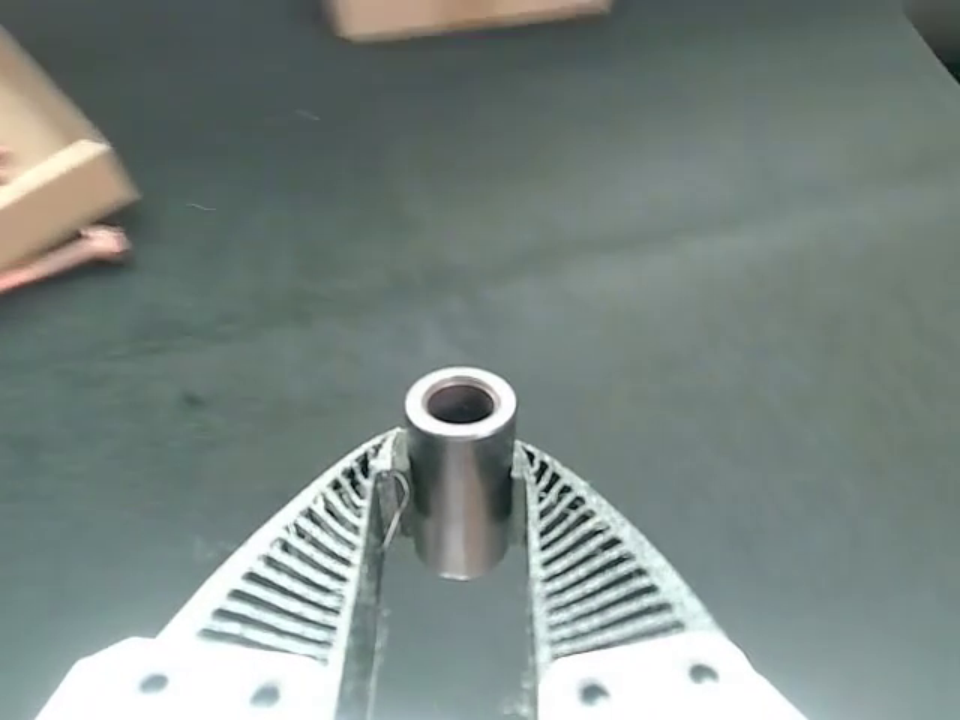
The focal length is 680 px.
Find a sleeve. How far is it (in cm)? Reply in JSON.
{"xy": [461, 497], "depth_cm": 11.8}
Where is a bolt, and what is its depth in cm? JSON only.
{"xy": [60, 255], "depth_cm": 35.6}
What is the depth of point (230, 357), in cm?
34.6
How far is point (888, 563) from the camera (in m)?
0.327
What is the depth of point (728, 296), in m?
0.388
